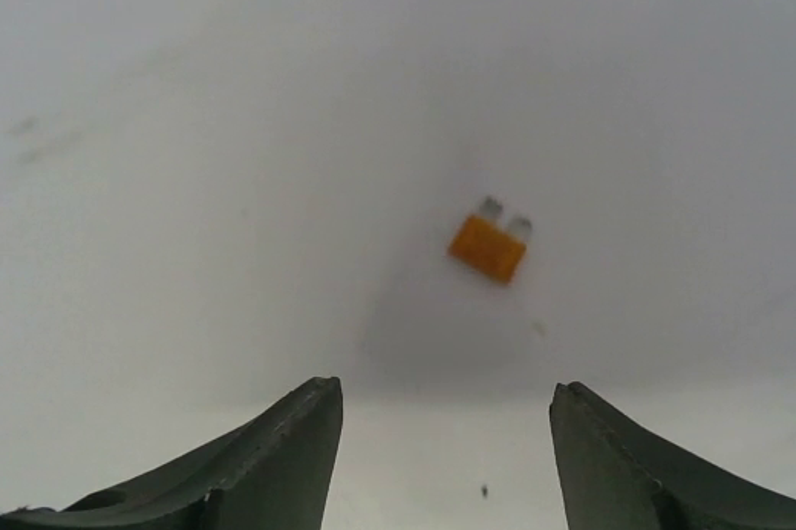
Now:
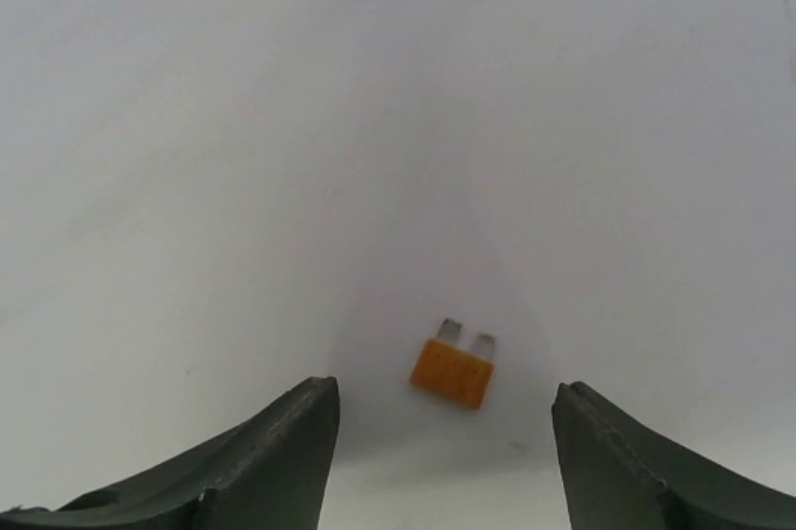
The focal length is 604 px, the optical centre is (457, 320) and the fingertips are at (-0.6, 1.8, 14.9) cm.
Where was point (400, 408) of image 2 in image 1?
[434, 279]
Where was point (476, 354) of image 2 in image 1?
[513, 234]
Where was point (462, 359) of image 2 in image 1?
[498, 238]
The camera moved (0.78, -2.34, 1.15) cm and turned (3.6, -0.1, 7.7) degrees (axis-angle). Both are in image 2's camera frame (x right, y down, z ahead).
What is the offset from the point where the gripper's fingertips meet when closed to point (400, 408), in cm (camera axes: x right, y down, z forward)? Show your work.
Same point in image 1: (434, 279)
Lens distortion: small
Corrected for the turn = (434, 279) rotated by (-3.6, 0.1, -7.7) degrees = (432, 320)
Shift in y = 320 - 408 = -88 px
Pixels from centre = 320 - 320 = 0 px
Depth = (focal length × move down - pixels from centre × move ahead) / shift = (604 × (-2.34) - 0 × 1.15) / (-88) = (-1413.36 - 0) / (-88) = -1413.36 / (-88) = 16.1 cm
Right of the camera = (x - centre x) × depth / focal length = (400 - 457) × 16.1 / 604 = -1.5 cm
Down from the camera = (y - centre y) × depth / focal length = (408 - 320) × 16.1 / 604 = 2.3 cm
Offset = (right, down, depth) - fingertips = (-1.5, 2.3, 16.1) - (-0.6, 1.8, 14.9) = (-0.9, 0.5, 1.2) cm
Between the fingers? maybe
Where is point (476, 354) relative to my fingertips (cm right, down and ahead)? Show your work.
Same point in image 1: (513, 234)
Lens distortion: small
Corrected for the turn = (513, 234) rotated by (-3.6, 0.1, -7.7) degrees = (504, 266)
Shift in y = 266 - 354 = -88 px
Pixels from centre = 266 - 320 = -54 px
Depth = (focal length × move down - pixels from centre × move ahead) / shift = (604 × (-2.34) - (-54) × 1.15) / (-88) = (-1413.36 - (-62.1)) / (-88) = -1351.26 / (-88) = 15.4 cm
Right of the camera = (x - centre x) × depth / focal length = (476 - 457) × 15.4 / 604 = 0.5 cm
Down from the camera = (y - centre y) × depth / focal length = (354 - 320) × 15.4 / 604 = 0.9 cm
Offset = (right, down, depth) - fingertips = (0.5, 0.9, 15.4) - (-0.6, 1.8, 14.9) = (1.1, -0.9, 0.5) cm
Between the fingers? maybe
